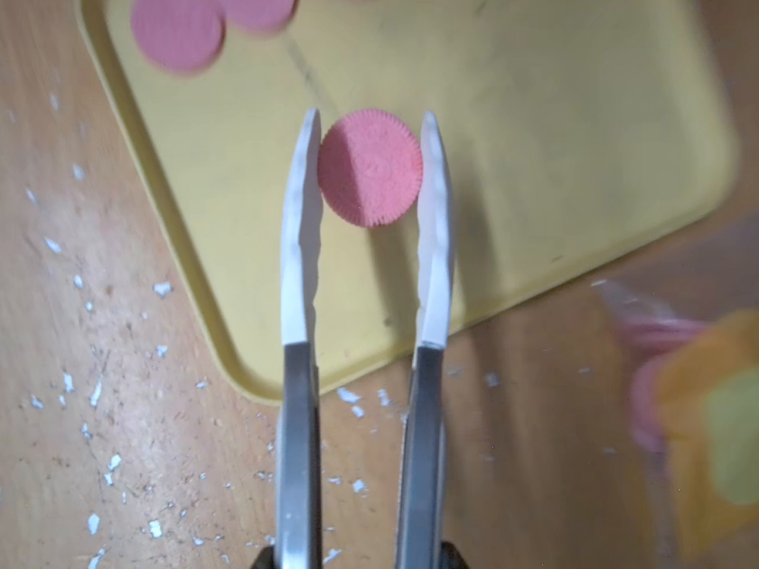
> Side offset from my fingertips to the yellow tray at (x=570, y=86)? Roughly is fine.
13 cm right, more or less.
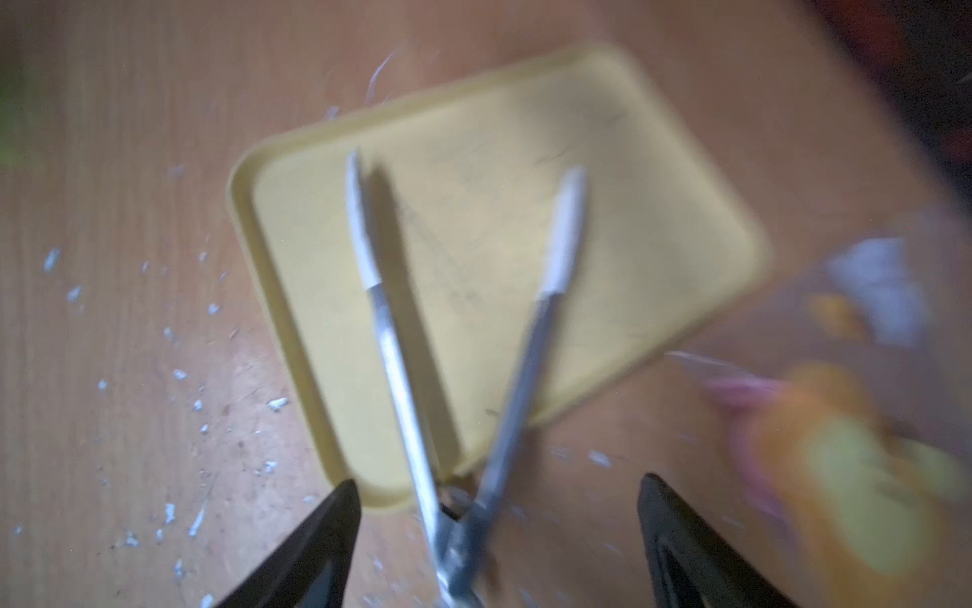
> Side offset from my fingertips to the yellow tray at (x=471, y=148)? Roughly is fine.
2 cm left, more or less.
